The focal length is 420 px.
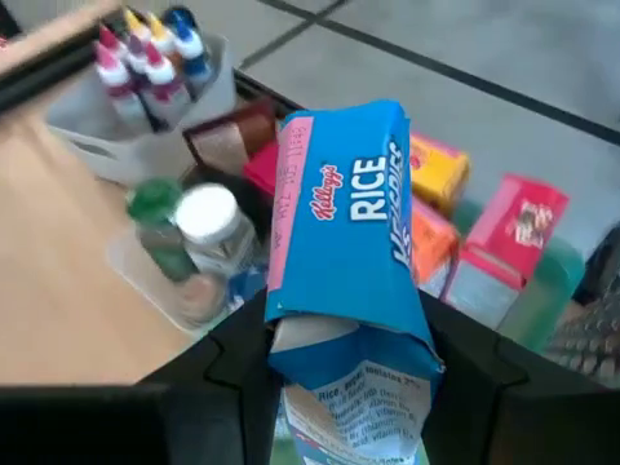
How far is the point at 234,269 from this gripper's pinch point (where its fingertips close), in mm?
220

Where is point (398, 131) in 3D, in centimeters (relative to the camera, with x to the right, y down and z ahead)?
(2.2, -2.6, 10.7)

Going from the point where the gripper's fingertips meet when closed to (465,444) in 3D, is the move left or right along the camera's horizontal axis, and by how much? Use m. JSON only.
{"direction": "right", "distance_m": 0.017}

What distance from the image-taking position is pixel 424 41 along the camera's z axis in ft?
6.509

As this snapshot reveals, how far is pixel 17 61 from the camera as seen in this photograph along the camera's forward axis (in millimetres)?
649

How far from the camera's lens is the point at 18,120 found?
57.4cm

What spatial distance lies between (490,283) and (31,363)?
15.04 inches

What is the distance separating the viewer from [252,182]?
0.351 meters

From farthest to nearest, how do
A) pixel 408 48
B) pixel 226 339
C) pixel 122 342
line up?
pixel 408 48, pixel 122 342, pixel 226 339

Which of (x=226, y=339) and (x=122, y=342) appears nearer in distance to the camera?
(x=226, y=339)

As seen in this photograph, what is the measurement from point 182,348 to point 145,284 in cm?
7.9

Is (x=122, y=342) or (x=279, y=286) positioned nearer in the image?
(x=279, y=286)

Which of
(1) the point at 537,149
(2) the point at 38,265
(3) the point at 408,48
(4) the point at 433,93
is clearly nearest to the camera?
(2) the point at 38,265

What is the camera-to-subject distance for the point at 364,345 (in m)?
0.078

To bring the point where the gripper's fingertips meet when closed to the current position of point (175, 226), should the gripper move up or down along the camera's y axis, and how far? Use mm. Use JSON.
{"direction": "up", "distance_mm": 22}

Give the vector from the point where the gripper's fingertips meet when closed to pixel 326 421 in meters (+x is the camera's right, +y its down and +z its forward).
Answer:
(-0.006, 0.023, -0.019)

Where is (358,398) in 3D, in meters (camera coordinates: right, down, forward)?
(0.010, 0.033, 0.084)

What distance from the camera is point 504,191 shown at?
0.859 ft

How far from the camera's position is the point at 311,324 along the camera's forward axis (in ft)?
0.260

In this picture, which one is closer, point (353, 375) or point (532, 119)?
point (353, 375)

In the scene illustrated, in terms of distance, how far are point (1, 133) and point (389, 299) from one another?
66.7cm

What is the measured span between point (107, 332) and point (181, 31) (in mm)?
317

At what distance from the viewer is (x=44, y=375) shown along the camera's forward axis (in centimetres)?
36.0

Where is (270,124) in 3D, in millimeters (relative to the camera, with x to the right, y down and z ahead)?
(-34, -93, 362)

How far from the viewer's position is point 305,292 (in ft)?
0.264

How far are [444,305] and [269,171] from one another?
10.88 inches
